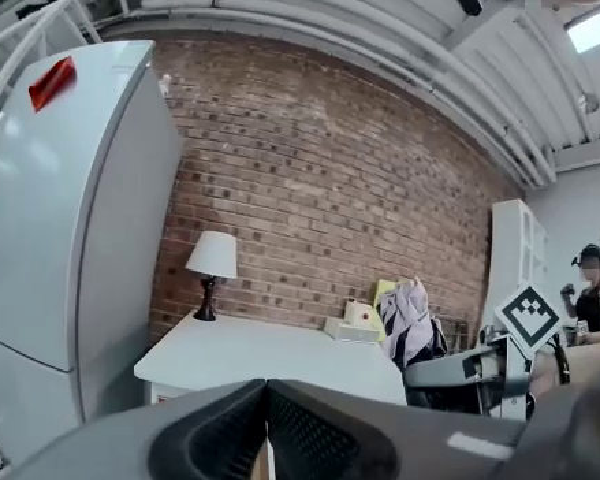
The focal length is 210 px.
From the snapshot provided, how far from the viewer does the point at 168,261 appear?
86.0 cm

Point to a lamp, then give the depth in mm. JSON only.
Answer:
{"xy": [212, 263], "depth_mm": 728}

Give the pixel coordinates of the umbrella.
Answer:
(409, 317)

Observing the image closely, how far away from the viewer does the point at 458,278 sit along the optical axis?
1325 mm

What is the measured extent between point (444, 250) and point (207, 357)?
1536 mm

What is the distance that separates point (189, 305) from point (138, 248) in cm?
38.6

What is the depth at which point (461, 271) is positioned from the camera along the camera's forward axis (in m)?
1.342

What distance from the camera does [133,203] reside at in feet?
1.746

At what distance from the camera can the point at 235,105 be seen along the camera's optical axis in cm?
107.9

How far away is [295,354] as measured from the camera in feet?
2.047

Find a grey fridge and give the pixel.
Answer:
(62, 249)

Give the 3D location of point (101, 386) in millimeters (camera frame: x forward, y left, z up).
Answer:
(348, 600, -422)

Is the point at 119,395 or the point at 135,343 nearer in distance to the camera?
the point at 119,395

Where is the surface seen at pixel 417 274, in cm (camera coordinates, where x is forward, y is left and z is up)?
(121.7, -73.8, -18.8)

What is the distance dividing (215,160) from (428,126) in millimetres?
1580

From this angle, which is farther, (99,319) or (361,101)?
(361,101)

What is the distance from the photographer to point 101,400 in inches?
13.12

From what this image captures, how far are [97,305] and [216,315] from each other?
53.5 centimetres

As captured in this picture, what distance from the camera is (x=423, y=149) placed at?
1.399 metres

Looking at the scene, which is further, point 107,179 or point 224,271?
point 224,271
